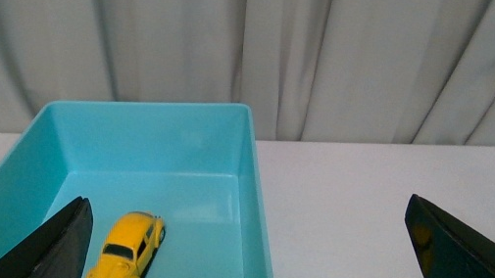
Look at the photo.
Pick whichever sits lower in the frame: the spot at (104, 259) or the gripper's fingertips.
In the frame, the spot at (104, 259) appears lower than the gripper's fingertips.
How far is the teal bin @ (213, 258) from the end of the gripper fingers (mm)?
Something like 306mm.
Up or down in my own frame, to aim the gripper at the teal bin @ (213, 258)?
Shift down.
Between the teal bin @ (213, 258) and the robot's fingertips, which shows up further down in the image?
In the image, the teal bin @ (213, 258) appears further down.
